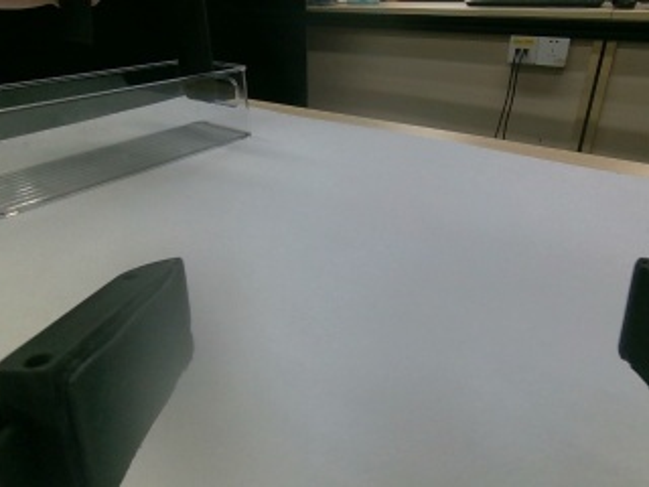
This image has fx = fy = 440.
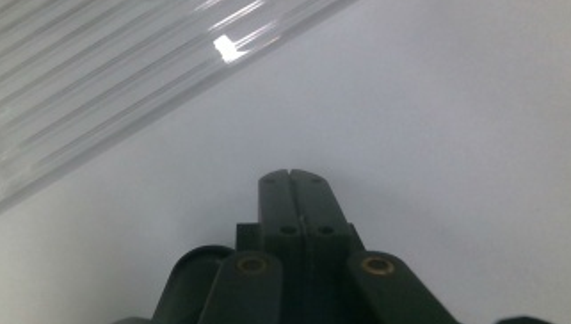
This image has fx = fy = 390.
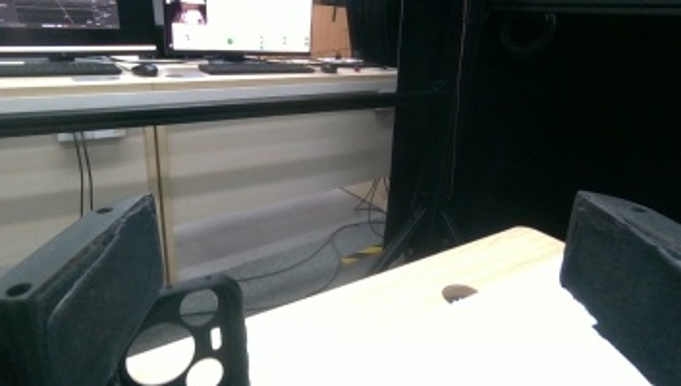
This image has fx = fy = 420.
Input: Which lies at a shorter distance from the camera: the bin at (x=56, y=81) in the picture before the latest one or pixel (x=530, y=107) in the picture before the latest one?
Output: Pixel (x=530, y=107) in the picture before the latest one.
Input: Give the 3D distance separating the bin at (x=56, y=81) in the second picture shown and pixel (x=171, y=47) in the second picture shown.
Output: About 1.7 inches.
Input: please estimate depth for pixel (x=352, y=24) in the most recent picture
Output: About 84.1 inches.
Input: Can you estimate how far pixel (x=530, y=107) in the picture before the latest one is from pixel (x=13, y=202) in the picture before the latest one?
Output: About 6.3 inches.
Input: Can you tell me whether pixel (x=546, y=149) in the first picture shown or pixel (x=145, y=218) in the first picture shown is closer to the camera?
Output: Pixel (x=145, y=218) in the first picture shown.
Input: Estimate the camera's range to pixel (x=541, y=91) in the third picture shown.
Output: About 54.9 inches.
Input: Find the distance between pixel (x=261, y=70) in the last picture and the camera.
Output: About 61.9 inches.
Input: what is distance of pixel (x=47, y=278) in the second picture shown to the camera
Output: About 4.5 inches.
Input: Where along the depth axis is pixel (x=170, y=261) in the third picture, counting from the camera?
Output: About 58.5 inches.
